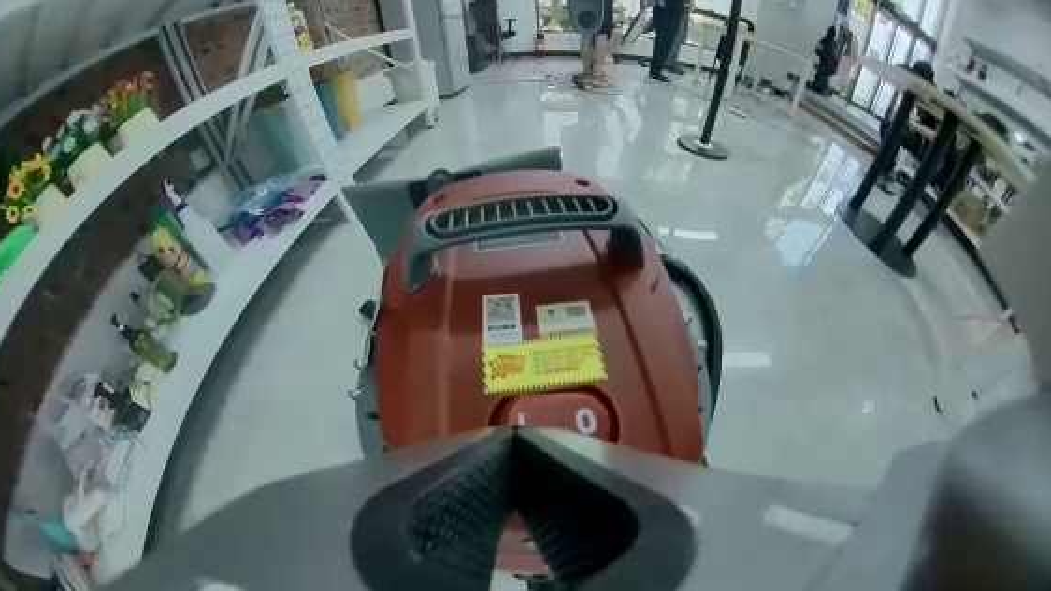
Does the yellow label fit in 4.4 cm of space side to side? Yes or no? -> Yes.
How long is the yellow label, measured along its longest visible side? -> Around 5.9 cm.
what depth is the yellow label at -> Around 13.6 cm.
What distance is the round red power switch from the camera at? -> Around 12.6 cm.
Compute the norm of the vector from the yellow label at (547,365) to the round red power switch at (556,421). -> Around 2.7 cm.
